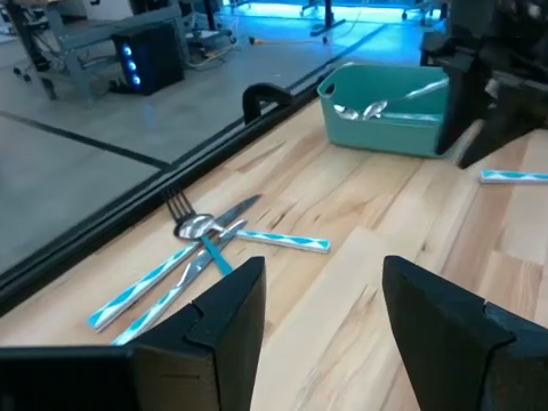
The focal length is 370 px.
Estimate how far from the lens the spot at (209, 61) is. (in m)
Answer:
about 3.709 m
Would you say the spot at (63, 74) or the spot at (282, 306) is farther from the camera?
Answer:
the spot at (63, 74)
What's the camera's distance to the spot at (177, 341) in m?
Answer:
about 0.060 m
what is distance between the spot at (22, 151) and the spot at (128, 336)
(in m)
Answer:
about 2.811 m
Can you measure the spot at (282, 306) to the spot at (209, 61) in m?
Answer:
about 3.768 m
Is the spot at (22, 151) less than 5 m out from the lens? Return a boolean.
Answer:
true
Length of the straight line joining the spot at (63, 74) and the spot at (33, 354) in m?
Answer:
about 3.816 m
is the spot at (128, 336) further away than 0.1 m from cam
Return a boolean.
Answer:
true
